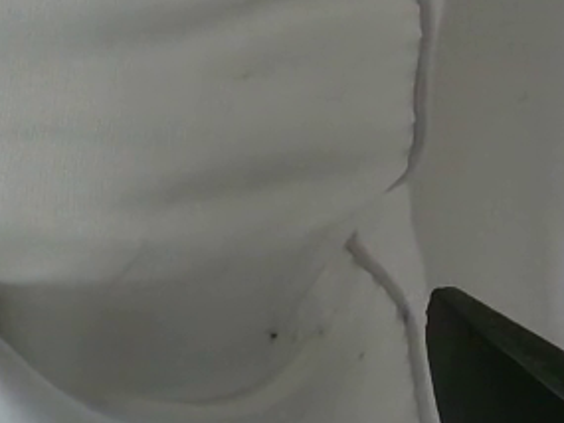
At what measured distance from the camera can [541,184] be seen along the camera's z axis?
0.240 m

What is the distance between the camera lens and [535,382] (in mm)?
99

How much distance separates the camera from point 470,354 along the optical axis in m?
0.125

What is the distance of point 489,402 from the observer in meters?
0.115

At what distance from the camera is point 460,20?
237 millimetres

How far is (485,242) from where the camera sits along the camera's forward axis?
0.253m

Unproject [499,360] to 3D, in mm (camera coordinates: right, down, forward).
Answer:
(30, 21, 111)

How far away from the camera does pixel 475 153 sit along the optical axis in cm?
24.6

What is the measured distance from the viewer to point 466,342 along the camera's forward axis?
5.01 inches

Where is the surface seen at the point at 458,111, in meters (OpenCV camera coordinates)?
(0.054, -0.031, 0.245)

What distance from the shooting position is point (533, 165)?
0.786 feet
